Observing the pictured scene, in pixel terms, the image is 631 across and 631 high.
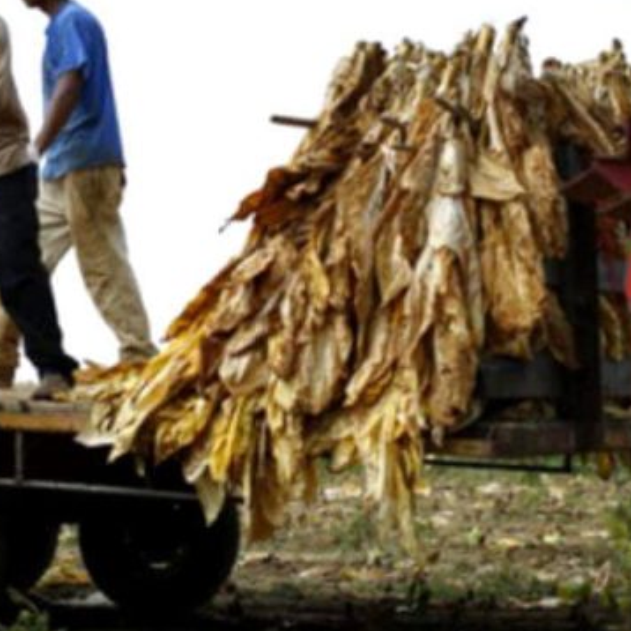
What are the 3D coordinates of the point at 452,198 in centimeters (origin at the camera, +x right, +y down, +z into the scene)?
(50, -43, 780)

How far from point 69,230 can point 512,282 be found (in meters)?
3.42

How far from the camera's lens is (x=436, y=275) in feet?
25.2

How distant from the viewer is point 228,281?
8.37m

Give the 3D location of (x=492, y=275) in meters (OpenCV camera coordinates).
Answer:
(0.64, -0.14, 7.77)

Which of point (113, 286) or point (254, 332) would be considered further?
point (113, 286)

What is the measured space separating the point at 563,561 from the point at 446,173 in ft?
17.9

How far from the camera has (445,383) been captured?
7.62 meters

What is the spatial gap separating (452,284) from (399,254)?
0.97ft

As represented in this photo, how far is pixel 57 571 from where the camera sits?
12.6m

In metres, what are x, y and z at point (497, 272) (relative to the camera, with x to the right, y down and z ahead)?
(0.66, -0.16, 7.77)

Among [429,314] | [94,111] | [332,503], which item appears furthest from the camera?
[332,503]

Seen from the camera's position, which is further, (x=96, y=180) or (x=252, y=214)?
(x=96, y=180)

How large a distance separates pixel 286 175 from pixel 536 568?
16.4 ft

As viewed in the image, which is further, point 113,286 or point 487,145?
point 113,286

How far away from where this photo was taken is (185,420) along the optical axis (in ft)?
27.2

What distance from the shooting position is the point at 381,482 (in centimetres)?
764

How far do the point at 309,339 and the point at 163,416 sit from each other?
81 centimetres

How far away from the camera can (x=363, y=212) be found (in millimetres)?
8033

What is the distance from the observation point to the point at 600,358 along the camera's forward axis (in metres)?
8.22

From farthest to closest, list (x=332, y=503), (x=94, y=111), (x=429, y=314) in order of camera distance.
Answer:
(x=332, y=503) → (x=94, y=111) → (x=429, y=314)

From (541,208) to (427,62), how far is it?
77cm

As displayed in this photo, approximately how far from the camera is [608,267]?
850 centimetres
